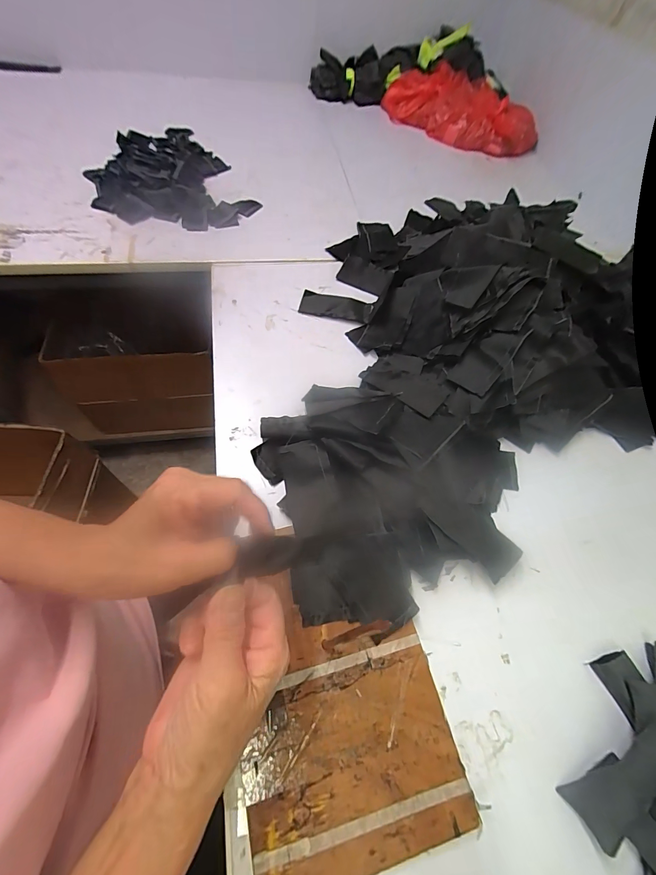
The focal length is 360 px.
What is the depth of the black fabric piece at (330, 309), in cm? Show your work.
Endpoints: (300, 301), (370, 313)
Real span ≈ 11.7 cm
Apparent span = √((370 - 300)² + (313 - 301)²) = 71 px
Depth = focal length · real span / apparent span = 360 · 11.7 / 71 = 59.3 cm
